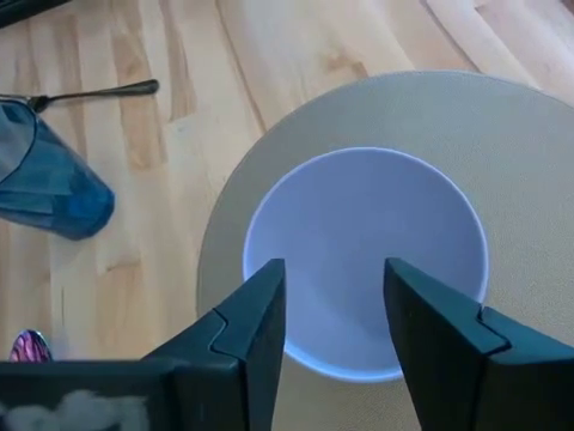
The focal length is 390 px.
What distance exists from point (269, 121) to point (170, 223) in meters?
0.14

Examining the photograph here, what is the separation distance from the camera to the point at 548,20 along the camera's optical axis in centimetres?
36.8

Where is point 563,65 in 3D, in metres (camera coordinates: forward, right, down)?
(0.345, 0.257, -0.139)

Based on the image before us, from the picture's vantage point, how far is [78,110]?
18.13 inches

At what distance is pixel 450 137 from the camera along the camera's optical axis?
1.116ft

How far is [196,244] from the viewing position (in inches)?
13.93

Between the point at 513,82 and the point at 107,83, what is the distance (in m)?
0.44

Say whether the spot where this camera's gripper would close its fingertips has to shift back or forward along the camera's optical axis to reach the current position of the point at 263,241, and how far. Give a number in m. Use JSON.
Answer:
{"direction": "forward", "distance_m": 0.159}

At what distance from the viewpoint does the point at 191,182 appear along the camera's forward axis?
382 millimetres

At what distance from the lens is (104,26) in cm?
51.5

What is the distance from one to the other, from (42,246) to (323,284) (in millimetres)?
283

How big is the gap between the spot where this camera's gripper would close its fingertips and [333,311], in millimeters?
190

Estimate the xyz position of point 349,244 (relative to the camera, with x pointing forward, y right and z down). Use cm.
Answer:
(30.5, 4.9, 2.3)

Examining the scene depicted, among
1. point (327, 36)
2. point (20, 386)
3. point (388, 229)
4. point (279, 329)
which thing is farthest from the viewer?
point (327, 36)

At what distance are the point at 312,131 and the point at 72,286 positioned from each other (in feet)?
0.87

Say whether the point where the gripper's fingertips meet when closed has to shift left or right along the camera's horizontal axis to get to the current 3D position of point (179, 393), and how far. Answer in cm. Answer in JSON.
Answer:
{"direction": "left", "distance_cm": 2.6}

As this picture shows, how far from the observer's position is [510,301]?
10.85 inches

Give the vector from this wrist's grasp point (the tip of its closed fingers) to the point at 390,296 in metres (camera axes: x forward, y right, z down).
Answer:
(-0.001, 0.013, 0.005)

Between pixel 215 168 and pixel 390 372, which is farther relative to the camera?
pixel 215 168

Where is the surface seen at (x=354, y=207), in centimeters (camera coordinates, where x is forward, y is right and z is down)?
(29.4, 5.1, -0.6)

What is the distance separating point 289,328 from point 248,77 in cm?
28.3

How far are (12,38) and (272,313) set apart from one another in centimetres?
65.5

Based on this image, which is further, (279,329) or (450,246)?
(450,246)

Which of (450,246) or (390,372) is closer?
(390,372)

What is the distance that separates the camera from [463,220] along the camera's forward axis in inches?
9.40

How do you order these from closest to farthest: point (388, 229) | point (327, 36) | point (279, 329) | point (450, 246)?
1. point (279, 329)
2. point (450, 246)
3. point (388, 229)
4. point (327, 36)

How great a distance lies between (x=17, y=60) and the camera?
0.53 metres
